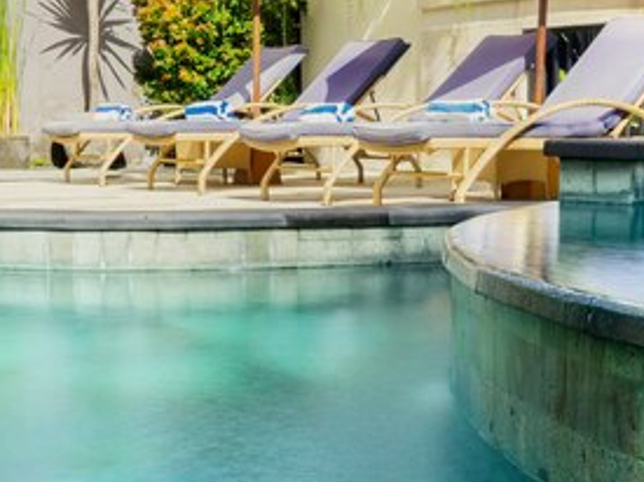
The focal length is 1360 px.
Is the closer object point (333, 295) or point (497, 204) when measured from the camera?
point (333, 295)

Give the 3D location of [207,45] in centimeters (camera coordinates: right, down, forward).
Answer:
(-119, -205, 1449)

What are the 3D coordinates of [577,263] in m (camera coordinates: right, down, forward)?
(0.72, 0.06, 3.80)

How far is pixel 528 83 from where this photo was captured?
1084cm

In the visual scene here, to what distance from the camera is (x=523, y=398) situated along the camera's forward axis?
11.2 feet

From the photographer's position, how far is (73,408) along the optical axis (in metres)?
4.31

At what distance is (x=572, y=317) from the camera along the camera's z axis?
9.81 ft

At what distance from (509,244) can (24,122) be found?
11.3m

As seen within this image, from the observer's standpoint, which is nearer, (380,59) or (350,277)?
(350,277)

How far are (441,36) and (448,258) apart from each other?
8.74 metres

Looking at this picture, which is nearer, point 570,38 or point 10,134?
point 570,38

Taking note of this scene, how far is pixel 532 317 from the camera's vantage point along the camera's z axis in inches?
130

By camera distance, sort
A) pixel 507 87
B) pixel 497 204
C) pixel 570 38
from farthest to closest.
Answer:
1. pixel 570 38
2. pixel 507 87
3. pixel 497 204

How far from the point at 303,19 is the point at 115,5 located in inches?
81.3

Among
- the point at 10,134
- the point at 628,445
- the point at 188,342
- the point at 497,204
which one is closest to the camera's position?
the point at 628,445

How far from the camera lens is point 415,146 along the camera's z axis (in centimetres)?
774

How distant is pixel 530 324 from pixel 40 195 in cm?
670

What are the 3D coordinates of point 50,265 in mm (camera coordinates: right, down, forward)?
(-1406, 130, 7205)

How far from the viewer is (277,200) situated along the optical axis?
8.96 m

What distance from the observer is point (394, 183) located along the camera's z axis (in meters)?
10.6

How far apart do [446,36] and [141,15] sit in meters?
3.63

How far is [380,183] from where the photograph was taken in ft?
26.0

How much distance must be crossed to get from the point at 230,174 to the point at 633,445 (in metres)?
8.55
